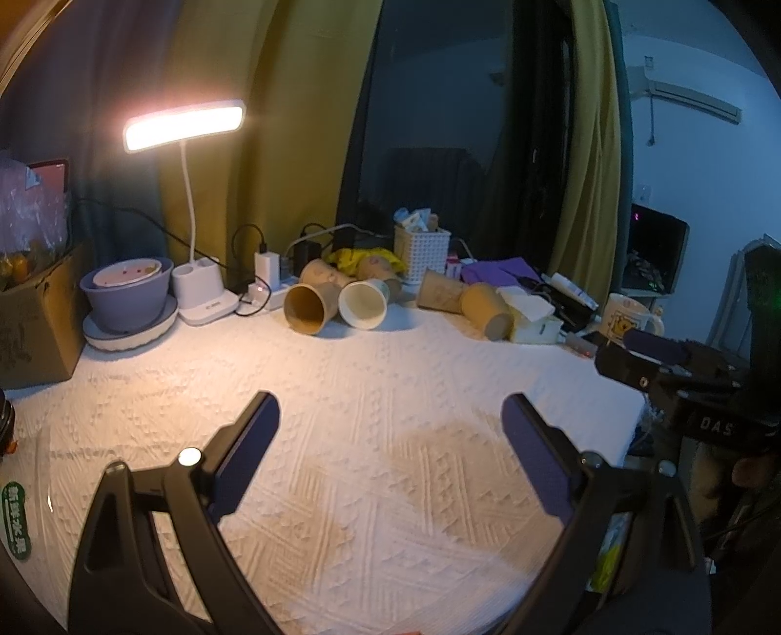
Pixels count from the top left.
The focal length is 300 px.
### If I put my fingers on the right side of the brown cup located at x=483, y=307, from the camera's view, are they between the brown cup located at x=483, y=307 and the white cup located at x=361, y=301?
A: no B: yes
A

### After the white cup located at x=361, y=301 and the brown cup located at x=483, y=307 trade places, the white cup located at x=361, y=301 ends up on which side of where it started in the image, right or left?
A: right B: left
A

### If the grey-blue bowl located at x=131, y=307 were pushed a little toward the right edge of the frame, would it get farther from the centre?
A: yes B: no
B

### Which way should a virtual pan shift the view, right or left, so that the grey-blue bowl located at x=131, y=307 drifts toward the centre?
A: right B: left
B

